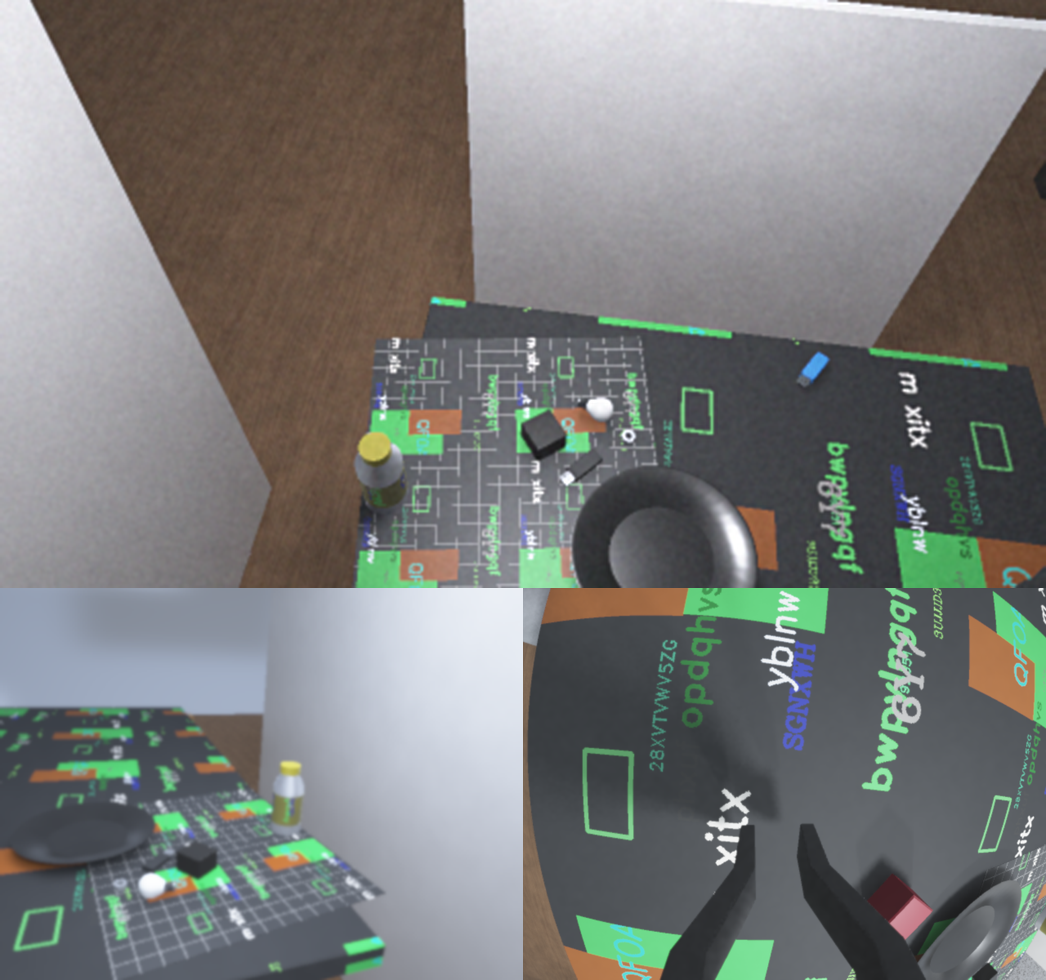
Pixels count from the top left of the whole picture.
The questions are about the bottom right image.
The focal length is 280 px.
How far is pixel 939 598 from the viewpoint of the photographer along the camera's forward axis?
0.153 metres

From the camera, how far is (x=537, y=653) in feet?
0.362

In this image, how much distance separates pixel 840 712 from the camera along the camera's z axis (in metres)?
0.158

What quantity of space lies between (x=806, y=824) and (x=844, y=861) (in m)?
0.065

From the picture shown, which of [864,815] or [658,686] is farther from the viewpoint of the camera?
[864,815]

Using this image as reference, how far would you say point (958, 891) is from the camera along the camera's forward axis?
220 mm

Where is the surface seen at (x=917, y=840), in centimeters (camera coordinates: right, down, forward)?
(10.3, 4.3, 19.2)

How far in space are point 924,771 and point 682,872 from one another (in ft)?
0.581

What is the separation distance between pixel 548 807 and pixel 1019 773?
398 millimetres

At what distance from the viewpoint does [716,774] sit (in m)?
0.152

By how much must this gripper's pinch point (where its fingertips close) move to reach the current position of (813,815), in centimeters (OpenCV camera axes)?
(2.2, -1.1, 2.9)

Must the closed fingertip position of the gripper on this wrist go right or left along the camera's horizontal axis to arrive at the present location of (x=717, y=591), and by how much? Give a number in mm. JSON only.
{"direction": "left", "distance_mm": 32}

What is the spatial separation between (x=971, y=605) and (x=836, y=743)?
0.177 m

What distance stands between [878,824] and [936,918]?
143 mm

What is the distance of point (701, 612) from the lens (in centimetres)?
12.9

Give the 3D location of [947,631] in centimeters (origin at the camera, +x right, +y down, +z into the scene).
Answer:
(12.6, -11.3, 16.0)

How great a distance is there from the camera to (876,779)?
172 millimetres

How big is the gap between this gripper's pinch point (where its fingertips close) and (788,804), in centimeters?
3.1

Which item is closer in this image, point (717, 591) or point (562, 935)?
point (717, 591)

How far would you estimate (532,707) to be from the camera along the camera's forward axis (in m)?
0.118

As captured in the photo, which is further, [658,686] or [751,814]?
[751,814]

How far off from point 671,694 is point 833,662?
9.5cm

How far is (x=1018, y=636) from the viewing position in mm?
174

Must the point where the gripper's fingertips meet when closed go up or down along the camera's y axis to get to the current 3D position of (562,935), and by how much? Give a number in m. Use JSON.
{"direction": "down", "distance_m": 0.102}

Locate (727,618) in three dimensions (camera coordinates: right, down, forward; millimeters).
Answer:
(-30, -93, 133)
